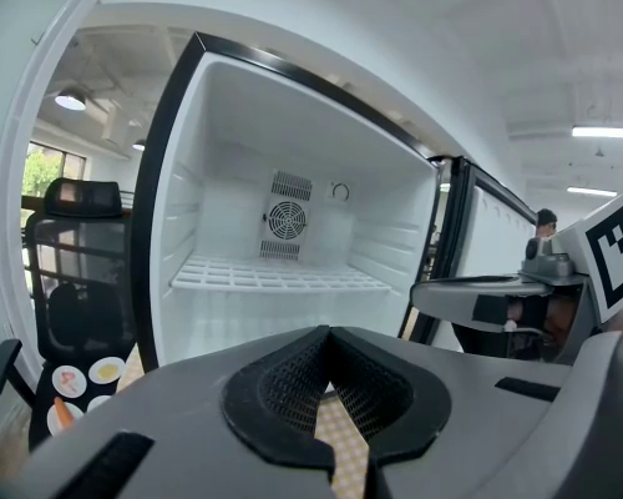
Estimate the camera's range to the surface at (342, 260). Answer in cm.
roughly 47.8 centimeters
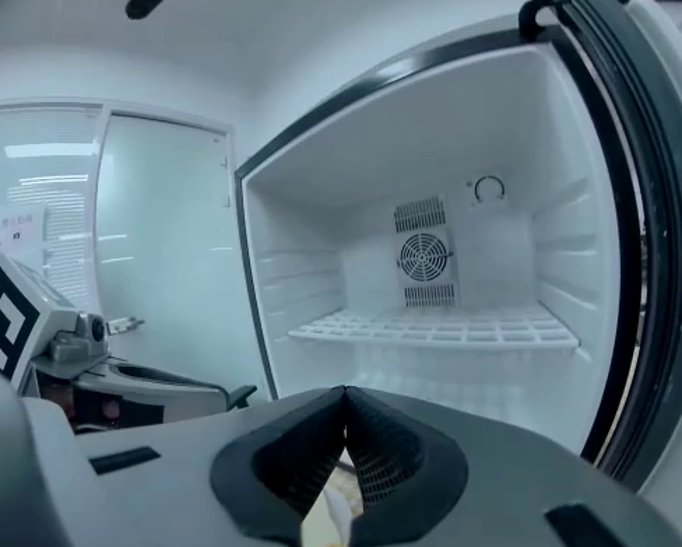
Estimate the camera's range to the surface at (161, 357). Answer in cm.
roughly 95.8 centimeters
